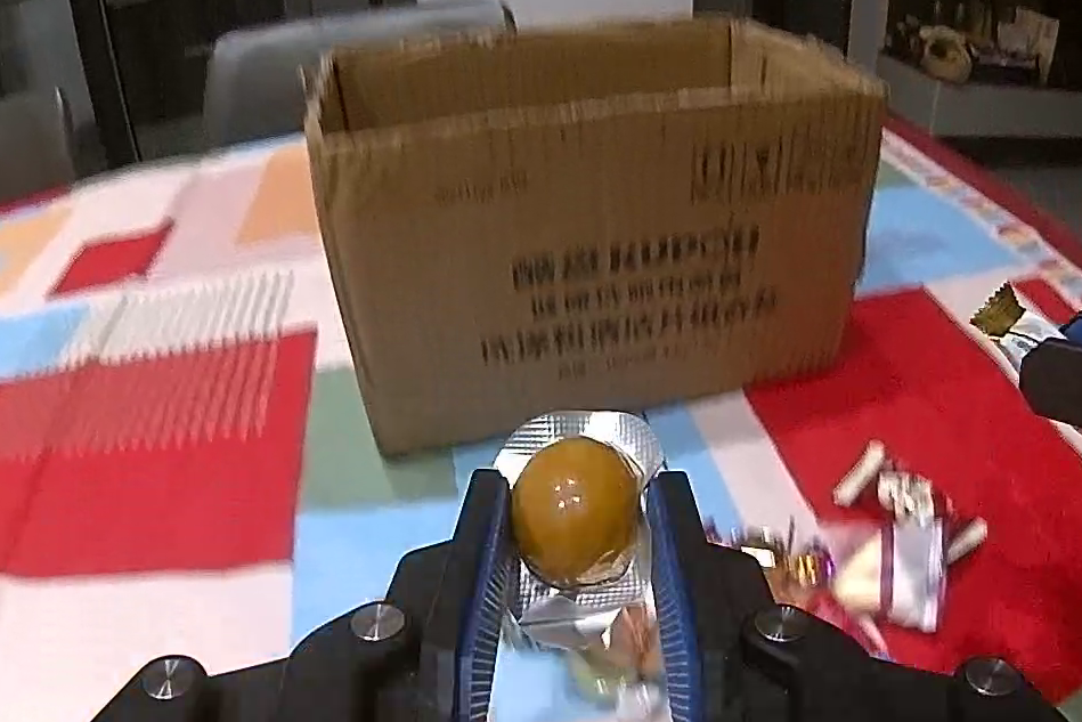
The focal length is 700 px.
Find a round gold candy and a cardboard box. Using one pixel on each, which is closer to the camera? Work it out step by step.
Round gold candy: pixel (576, 488), depth ≈ 11.5 cm
Cardboard box: pixel (608, 216), depth ≈ 26.0 cm
Depths: 11.5 < 26.0
Closer: round gold candy
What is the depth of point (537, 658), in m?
0.228
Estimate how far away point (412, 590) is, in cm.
8.9
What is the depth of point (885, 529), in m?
0.246
